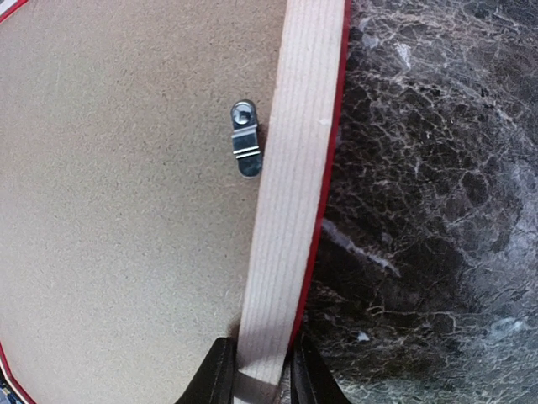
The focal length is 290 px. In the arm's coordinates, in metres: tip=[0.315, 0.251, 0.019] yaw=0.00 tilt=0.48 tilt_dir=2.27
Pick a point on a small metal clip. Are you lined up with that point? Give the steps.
Small metal clip: at (247, 151)
Going straight down, the gripper lands at: (262, 348)
Gap right in the image ≈ -0.004 m
Gap up in the image ≈ 0.068 m
Image right, in the arm's axes = (cos(yaw), sin(yaw)) = (cos(0.00), sin(0.00)) = (1.000, 0.000)
Image up, in the arm's axes = (-sin(yaw), cos(yaw)) = (0.000, 1.000)
Move = gap right × image right + gap up × image up = -0.004 × (1.000, 0.000) + 0.068 × (0.000, 1.000) = (-0.004, 0.068) m
Target = tip + move = (0.315, 0.251) + (-0.004, 0.068) = (0.311, 0.319) m
Length of the move = √((-0.004)² + 0.068²) = 0.068 m
Lined up (within 0.02 m)? 0.068 ≥ 0.02, so no
